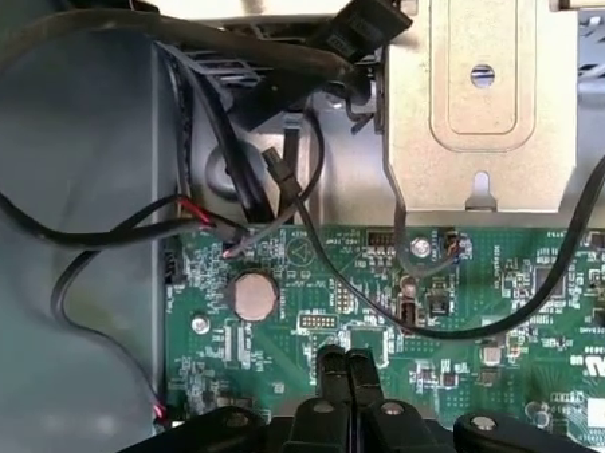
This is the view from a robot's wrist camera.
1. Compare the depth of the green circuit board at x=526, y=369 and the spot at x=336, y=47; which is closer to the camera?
The spot at x=336, y=47.
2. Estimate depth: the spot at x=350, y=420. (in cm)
Approx. 11.5 cm.
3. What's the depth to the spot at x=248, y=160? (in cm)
Approx. 24.6 cm.
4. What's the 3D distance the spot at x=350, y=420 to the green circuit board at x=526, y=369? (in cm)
Approx. 13.4 cm.
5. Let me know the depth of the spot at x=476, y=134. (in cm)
Approx. 13.8 cm.
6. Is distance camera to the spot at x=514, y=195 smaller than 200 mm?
Yep.
